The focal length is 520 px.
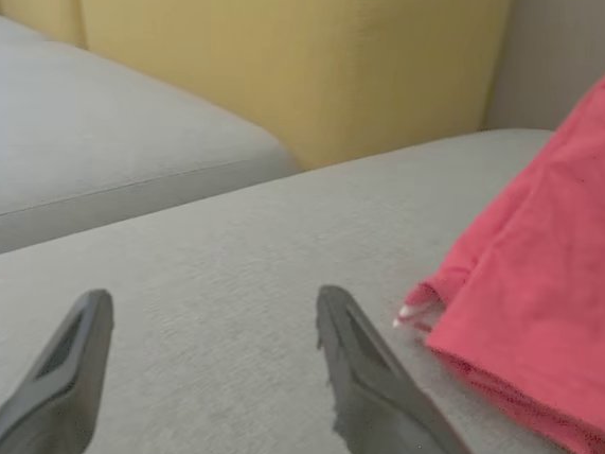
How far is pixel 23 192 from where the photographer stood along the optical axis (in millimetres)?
543

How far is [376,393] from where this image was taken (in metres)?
0.079

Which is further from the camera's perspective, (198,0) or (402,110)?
(198,0)

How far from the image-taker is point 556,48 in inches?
31.15

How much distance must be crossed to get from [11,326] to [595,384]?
293 mm

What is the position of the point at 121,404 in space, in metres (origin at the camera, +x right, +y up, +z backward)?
(-0.086, -0.085, -0.236)

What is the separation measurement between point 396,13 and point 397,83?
3.70 inches

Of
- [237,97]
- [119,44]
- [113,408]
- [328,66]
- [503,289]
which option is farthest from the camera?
[119,44]

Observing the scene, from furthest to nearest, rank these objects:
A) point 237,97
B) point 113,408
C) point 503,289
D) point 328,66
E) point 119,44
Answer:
point 119,44 → point 237,97 → point 328,66 → point 503,289 → point 113,408

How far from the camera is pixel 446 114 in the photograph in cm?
83.7

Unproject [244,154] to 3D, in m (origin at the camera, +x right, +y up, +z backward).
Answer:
(-0.081, 0.101, -0.715)

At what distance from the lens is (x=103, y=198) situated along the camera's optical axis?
587 millimetres

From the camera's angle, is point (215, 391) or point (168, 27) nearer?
point (215, 391)

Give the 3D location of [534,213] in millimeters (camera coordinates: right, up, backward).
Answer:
(113, 7, -278)

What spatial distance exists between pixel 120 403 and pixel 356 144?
582 mm

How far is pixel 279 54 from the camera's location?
769mm

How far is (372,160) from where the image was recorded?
1.758 feet

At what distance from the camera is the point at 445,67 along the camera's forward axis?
30.98 inches

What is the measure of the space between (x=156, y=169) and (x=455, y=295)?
0.455m

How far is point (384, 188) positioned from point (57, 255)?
28.0cm

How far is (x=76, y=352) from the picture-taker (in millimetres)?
81
